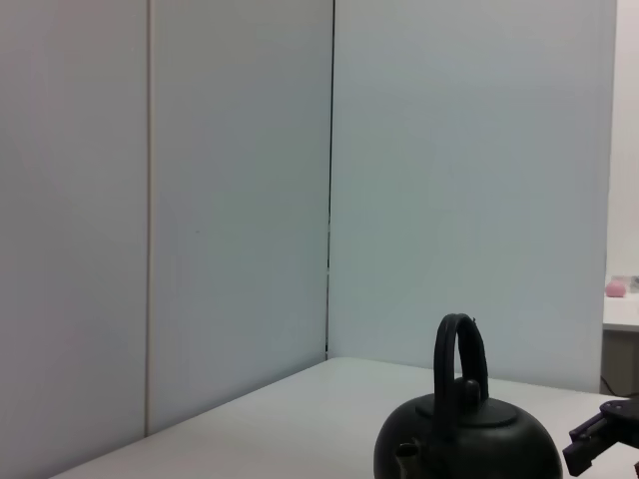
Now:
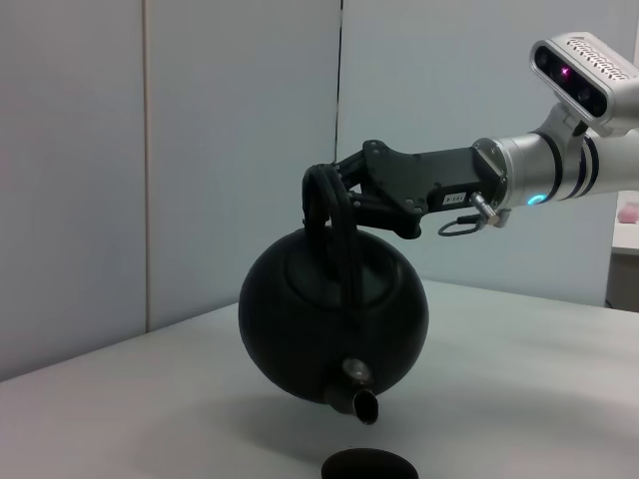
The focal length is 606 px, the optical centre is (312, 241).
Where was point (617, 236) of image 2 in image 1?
[607, 312]
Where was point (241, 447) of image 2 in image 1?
out of view
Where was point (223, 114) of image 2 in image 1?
[222, 214]
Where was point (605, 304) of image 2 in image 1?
[602, 390]
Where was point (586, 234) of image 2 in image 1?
[578, 320]
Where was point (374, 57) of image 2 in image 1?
[364, 153]
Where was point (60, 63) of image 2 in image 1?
[70, 178]
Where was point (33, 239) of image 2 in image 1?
[38, 348]
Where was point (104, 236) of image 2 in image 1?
[107, 340]
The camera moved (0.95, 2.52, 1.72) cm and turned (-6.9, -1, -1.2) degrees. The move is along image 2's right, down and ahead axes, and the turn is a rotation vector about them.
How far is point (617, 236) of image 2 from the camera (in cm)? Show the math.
Match in image 1: (607, 312)
Lens distortion: small
Without the rotation = (607, 312) rotated by (6.9, 1, 1.2) degrees = (617, 245)
Disparity in y = 245 − 236 = 9 px, too small to triangulate
Depth ≈ 183.8 cm
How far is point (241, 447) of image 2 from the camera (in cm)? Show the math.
Match in image 1: out of view, so can't triangulate
Depth ≈ 40.2 cm
